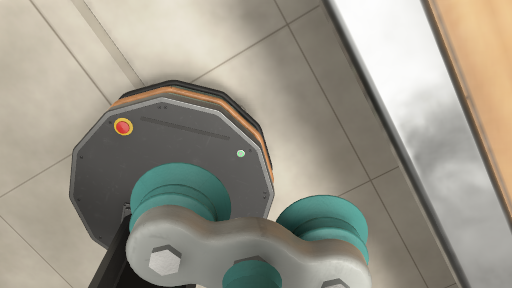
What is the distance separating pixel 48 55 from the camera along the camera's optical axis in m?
1.171

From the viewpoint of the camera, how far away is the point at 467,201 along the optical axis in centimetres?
32.1

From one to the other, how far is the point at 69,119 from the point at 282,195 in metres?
0.748

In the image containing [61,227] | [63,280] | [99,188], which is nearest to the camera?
[99,188]

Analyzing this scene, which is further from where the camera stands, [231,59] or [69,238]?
[69,238]

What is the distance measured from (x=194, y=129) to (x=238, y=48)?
32.1 centimetres

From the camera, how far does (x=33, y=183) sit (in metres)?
1.342

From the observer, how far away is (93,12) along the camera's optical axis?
1124mm

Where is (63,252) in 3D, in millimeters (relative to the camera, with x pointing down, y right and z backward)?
(405, -719, -1458)

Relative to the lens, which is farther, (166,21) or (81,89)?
(81,89)

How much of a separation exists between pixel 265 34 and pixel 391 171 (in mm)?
633

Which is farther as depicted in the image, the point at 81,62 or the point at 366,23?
the point at 81,62

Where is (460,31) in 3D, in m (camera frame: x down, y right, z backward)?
(-0.087, 0.158, -0.301)

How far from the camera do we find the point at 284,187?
1.361 m

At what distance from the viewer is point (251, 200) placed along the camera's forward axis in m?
1.084

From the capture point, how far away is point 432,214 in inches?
12.85

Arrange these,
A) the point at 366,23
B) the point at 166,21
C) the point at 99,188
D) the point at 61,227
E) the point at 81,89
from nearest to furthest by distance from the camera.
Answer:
the point at 366,23 < the point at 99,188 < the point at 166,21 < the point at 81,89 < the point at 61,227

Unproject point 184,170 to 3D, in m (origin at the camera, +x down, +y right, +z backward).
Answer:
(0.008, -0.022, -0.121)

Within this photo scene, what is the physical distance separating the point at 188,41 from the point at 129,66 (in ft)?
0.645

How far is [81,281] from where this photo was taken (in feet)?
4.967

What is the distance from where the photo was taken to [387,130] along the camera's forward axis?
29.9 centimetres

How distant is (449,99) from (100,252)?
1.448 metres

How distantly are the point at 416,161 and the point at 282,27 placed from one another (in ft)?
3.004
